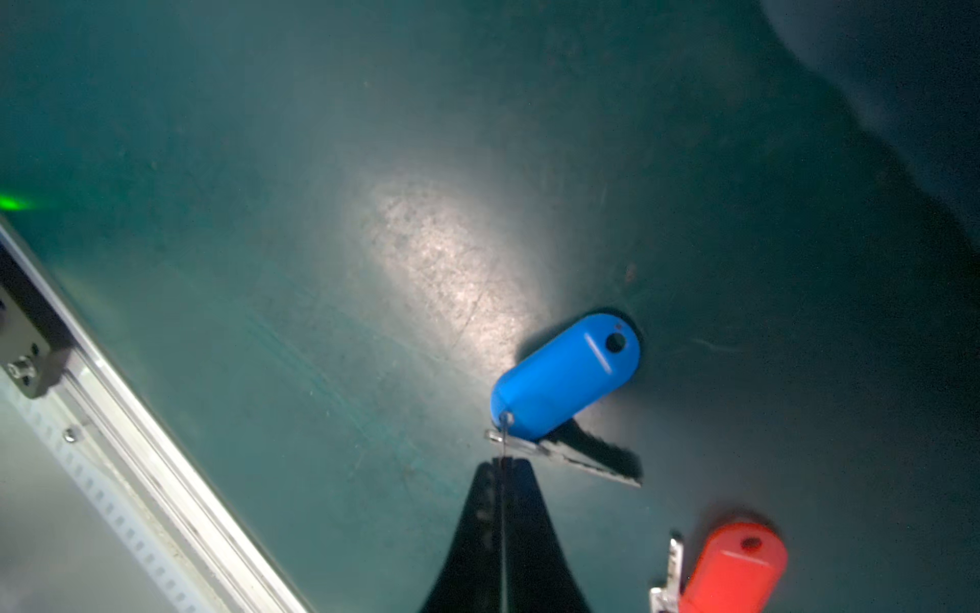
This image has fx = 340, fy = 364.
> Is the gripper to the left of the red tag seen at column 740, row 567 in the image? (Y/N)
Y.
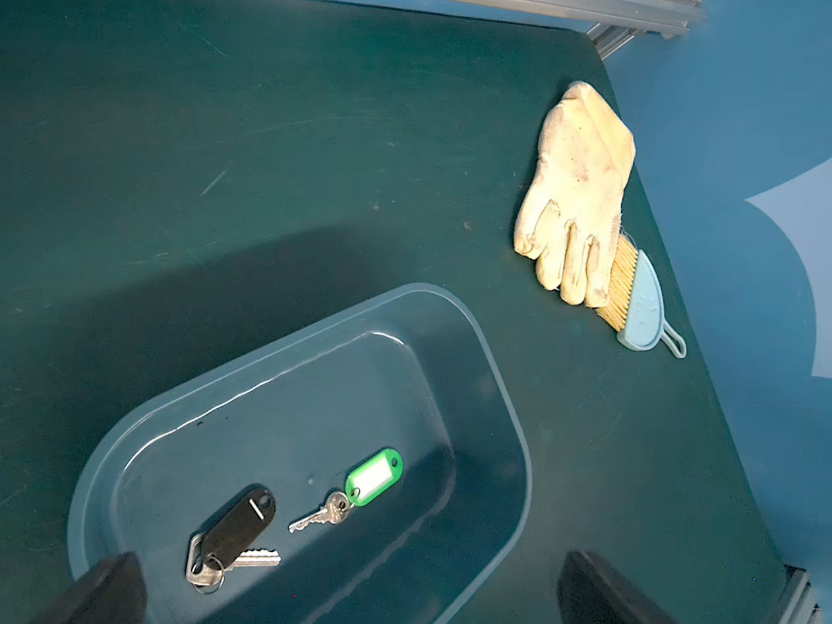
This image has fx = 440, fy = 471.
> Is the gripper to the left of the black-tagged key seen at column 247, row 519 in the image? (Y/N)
N.
